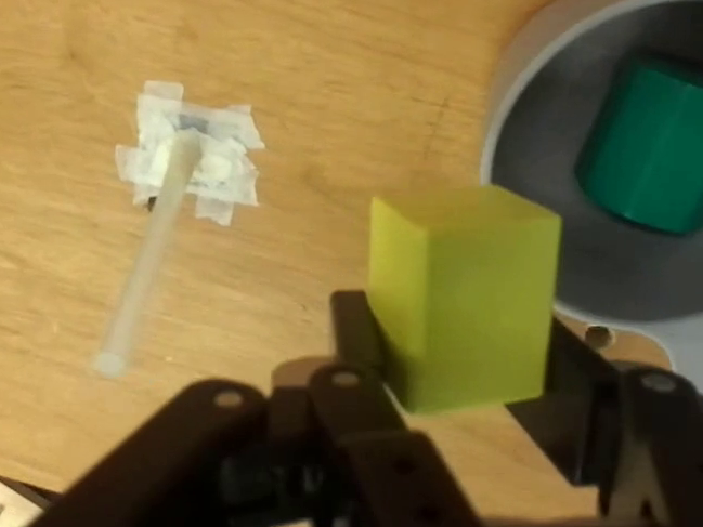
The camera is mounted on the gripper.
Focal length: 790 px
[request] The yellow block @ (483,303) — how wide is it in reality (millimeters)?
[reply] ~32mm
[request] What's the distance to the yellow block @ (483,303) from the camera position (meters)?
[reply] ~0.132m
